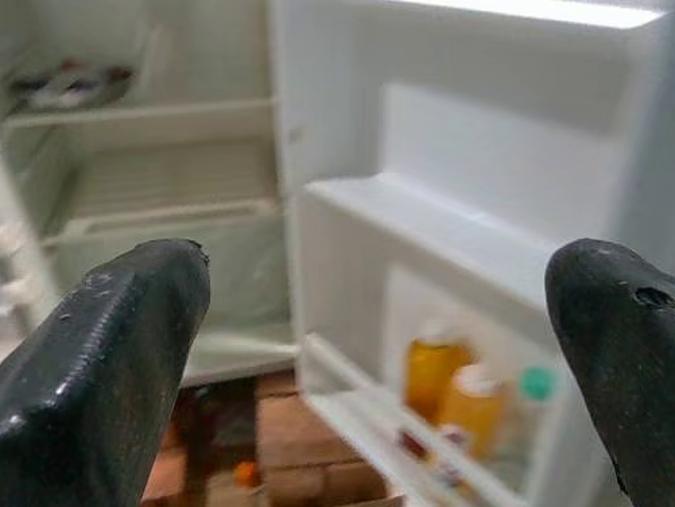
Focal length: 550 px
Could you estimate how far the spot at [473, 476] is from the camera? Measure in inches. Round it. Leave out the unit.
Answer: 22
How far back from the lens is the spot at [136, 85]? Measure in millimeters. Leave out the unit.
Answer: 810
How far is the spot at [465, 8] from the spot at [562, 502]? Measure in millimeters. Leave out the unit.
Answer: 416
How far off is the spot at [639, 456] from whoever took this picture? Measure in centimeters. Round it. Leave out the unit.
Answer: 8
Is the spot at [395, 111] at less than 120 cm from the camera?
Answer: Yes
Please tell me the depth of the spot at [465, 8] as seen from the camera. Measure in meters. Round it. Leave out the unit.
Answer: 0.38
